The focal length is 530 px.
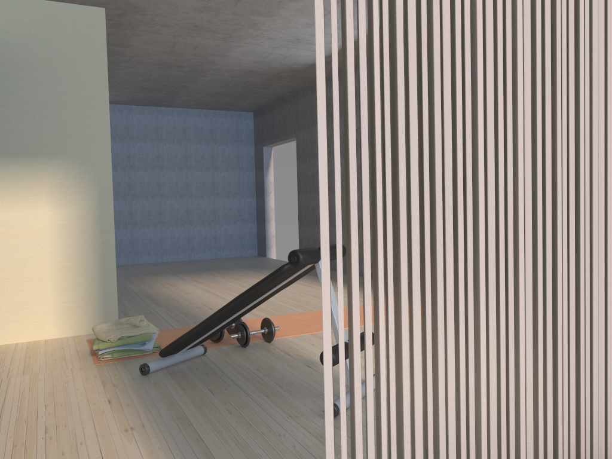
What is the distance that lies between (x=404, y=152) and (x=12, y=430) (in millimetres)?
2214

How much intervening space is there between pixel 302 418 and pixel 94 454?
86cm

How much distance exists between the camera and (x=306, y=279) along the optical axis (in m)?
6.82

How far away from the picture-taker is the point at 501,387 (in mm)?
1196

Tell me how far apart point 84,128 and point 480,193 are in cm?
363

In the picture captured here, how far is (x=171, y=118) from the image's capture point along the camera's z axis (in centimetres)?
952

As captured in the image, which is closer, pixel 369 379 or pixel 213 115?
pixel 369 379

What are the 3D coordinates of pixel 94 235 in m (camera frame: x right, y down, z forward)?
(-1.64, 0.05, 4.10)

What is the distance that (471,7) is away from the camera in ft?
3.79

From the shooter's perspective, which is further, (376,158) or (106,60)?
(106,60)

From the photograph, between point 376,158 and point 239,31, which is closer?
point 376,158

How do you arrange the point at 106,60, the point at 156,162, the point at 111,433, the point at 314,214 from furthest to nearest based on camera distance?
the point at 156,162 > the point at 314,214 > the point at 106,60 > the point at 111,433

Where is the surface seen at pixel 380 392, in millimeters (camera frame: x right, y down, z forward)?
(148, 325, 1053)

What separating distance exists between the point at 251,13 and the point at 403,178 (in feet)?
14.5

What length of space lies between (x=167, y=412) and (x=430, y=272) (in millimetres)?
1839

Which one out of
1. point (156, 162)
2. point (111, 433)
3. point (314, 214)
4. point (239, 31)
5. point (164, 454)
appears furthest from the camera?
point (156, 162)

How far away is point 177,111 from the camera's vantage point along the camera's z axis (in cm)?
956

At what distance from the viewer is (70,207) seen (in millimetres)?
4023

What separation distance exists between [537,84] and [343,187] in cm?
605

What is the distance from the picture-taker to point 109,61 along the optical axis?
6.47m

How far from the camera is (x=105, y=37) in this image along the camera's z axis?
13.4ft

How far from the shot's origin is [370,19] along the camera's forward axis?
3.44 ft

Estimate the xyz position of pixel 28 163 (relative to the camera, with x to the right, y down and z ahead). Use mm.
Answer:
(-2038, -485, 3890)
